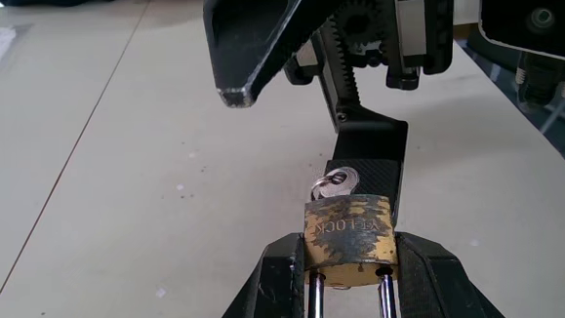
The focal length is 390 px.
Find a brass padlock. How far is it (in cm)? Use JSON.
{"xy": [347, 231], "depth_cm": 9.4}
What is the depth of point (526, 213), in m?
0.24
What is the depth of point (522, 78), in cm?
14.7
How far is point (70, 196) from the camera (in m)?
0.27
